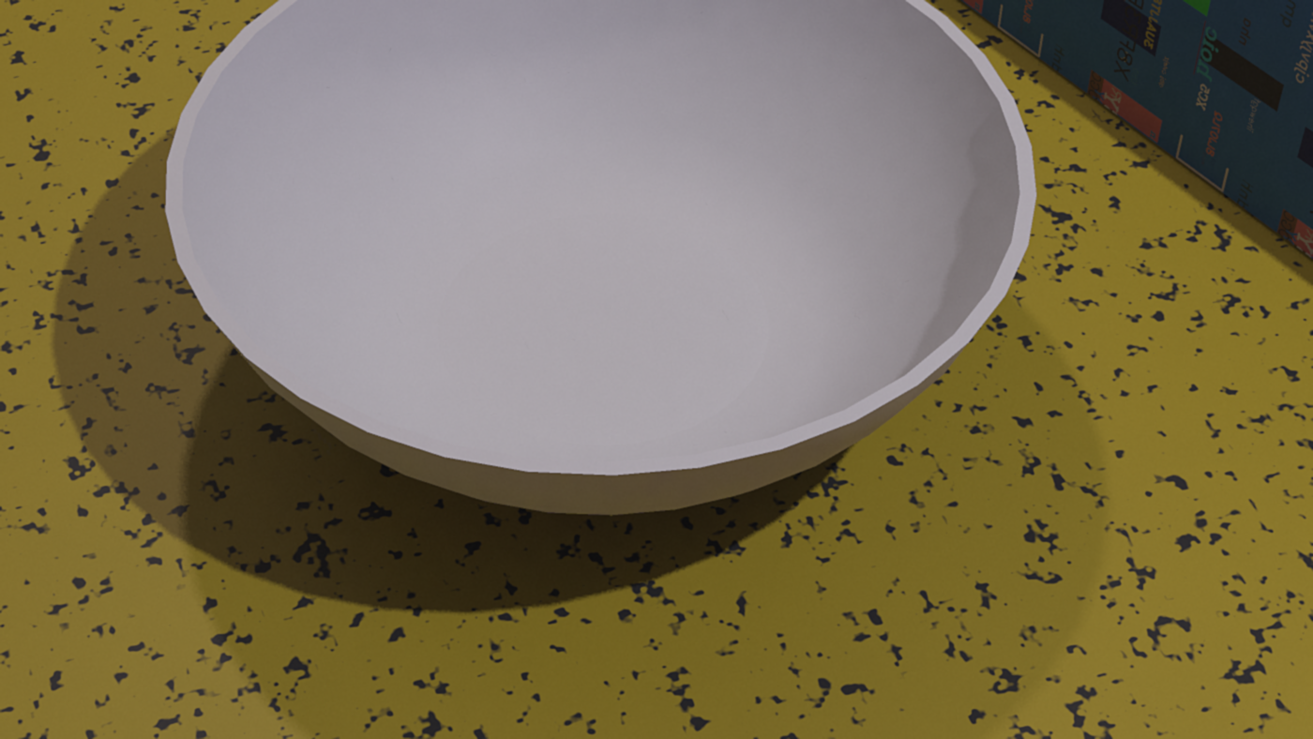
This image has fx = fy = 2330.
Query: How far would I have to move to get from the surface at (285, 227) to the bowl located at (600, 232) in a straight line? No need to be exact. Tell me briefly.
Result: They're about 7 centimeters apart.
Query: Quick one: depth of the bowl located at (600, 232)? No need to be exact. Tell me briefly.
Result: 49 centimeters or so.
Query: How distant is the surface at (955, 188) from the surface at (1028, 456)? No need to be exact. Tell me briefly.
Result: Best guess: 5 centimeters.
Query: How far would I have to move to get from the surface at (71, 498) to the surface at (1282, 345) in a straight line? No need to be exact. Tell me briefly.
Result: ~24 centimeters
